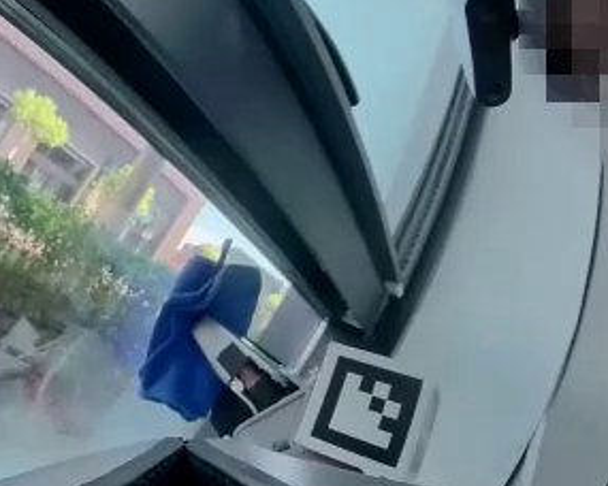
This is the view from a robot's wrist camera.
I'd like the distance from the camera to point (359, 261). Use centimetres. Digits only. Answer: 42.8
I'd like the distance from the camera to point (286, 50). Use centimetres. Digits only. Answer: 21.5
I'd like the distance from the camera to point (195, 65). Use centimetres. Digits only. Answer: 16.3
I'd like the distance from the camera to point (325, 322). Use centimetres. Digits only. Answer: 59.2
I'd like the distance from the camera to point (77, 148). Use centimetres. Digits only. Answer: 20.9
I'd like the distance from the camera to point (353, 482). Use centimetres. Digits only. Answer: 8.0
